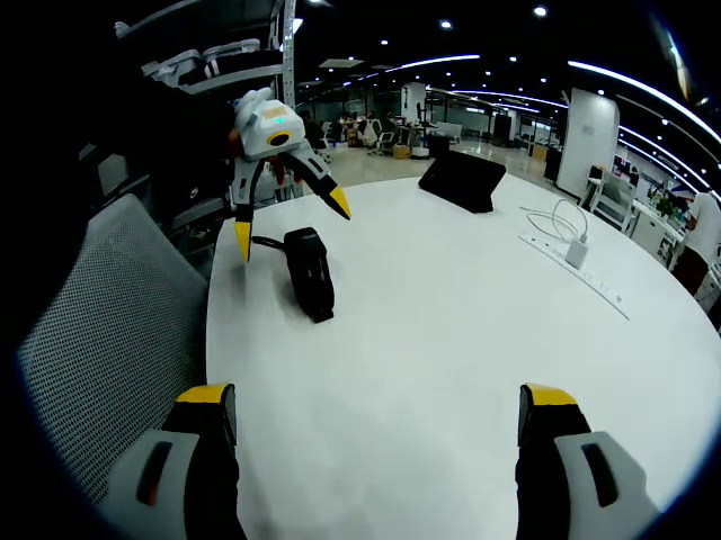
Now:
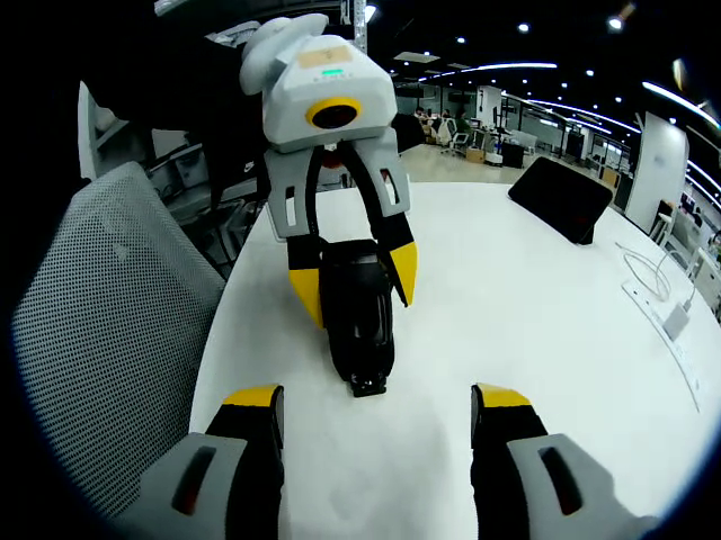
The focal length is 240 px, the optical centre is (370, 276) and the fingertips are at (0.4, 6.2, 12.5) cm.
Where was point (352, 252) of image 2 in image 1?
[300, 234]
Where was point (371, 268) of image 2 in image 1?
[313, 240]
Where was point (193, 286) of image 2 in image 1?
[184, 289]
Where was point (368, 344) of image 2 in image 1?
[317, 282]
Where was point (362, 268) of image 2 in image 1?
[308, 240]
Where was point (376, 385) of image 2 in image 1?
[326, 311]
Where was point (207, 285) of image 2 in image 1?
[195, 286]
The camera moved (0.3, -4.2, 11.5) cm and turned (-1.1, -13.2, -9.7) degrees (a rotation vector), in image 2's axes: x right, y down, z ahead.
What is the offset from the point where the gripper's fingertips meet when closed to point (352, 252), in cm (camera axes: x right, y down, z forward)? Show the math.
Same point in image 1: (300, 234)
Lens distortion: too large to triangulate
Depth: about 15.4 cm
Right of the camera = (x - centre x) * depth / focal length = (352 - 370) * 15.4 / 240 = -1.2 cm
Down from the camera = (y - centre y) * depth / focal length = (252 - 276) * 15.4 / 240 = -1.5 cm
Offset = (right, down, depth) - fingertips = (-1.2, -1.5, 15.4) - (0.4, 6.2, 12.5) = (-1.6, -7.7, 2.9) cm
Would closing now pinch that exact spot? no
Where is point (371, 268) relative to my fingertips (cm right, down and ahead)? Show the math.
Same point in image 1: (313, 240)
Lens distortion: small
Corrected for the turn = (313, 240) rotated by (1.1, 13.2, 9.7) degrees = (376, 232)
Shift in y = 232 - 268 = -36 px
Pixels from centre = 232 - 276 = -44 px
Depth = (focal length * move down - pixels from centre * move ahead) / shift = (240 * (-4.2) - (-44) * 11.5) / (-36) = (-1008 - (-506)) / (-36) = -502 / (-36) = 13.9 cm
Right of the camera = (x - centre x) * depth / focal length = (371 - 370) * 13.9 / 240 = 0.1 cm
Down from the camera = (y - centre y) * depth / focal length = (268 - 276) * 13.9 / 240 = -0.5 cm
Offset = (right, down, depth) - fingertips = (0.1, -0.5, 13.9) - (0.4, 6.2, 12.5) = (-0.3, -6.7, 1.4) cm
Would closing now pinch that exact spot? no
